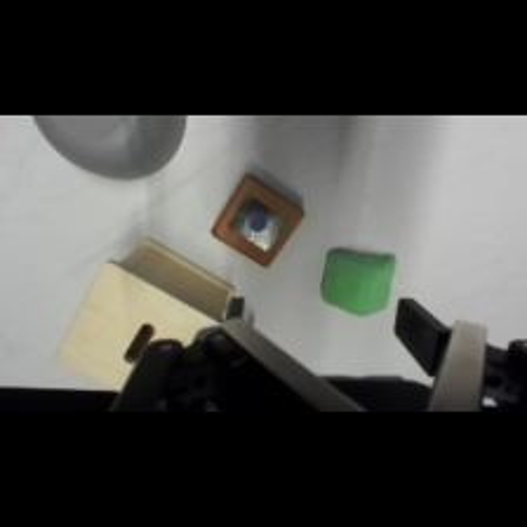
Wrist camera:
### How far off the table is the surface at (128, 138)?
5.1 cm

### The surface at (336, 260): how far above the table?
2.4 cm

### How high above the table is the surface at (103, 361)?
10.8 cm

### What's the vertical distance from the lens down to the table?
39.8 cm

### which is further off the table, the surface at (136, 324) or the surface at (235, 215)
the surface at (136, 324)

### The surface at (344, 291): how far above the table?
3.6 cm

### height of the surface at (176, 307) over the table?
10.5 cm

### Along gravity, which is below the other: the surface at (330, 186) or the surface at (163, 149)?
the surface at (330, 186)

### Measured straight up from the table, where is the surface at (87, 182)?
0.0 cm

